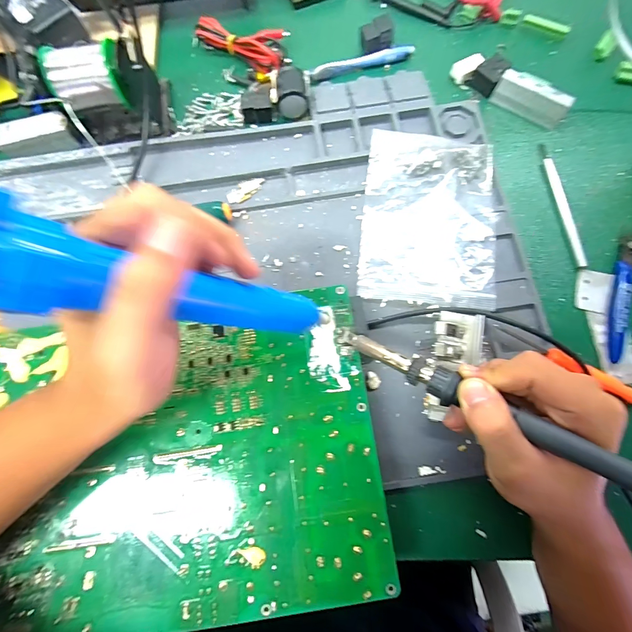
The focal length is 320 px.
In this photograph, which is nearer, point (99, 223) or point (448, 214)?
point (99, 223)

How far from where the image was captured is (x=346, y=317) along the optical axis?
0.256 metres

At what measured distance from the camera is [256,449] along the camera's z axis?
0.232 m

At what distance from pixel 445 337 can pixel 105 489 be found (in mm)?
280

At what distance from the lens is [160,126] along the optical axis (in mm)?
330

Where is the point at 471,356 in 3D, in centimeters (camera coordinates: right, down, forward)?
(12.6, 3.3, 26.0)

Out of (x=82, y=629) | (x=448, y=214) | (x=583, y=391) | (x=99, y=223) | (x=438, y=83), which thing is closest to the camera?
(x=99, y=223)

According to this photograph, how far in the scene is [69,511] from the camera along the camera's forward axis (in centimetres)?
22.5

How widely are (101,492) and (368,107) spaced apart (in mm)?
411

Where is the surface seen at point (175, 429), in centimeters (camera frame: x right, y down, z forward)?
(-10.3, 8.3, 23.4)

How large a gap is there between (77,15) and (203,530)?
53.8 centimetres

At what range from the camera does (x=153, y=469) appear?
229 mm

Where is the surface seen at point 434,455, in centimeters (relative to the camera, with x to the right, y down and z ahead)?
(9.6, 11.4, 26.1)

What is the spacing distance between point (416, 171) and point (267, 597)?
365 mm

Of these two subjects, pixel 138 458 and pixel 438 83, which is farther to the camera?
pixel 438 83

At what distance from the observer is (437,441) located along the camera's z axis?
263 mm

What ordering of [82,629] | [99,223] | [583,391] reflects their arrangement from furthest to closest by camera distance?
[82,629] > [583,391] > [99,223]

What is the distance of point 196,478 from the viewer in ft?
0.744

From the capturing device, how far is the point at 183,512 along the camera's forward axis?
22.2 cm

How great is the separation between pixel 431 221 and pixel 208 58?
0.314 m

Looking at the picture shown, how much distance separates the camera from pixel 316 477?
22.7 centimetres

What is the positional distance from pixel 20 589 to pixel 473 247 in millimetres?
428

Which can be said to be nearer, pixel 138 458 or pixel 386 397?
pixel 138 458
